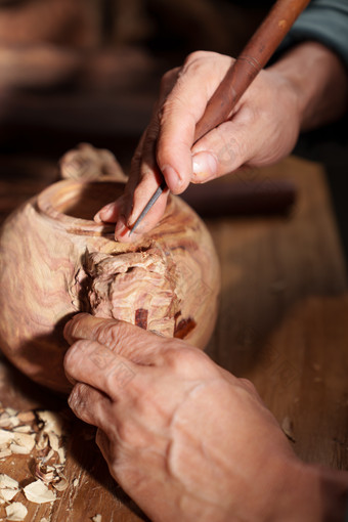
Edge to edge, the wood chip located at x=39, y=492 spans 1.4 centimeters.
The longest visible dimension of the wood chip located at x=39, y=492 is 2.0 centimeters.
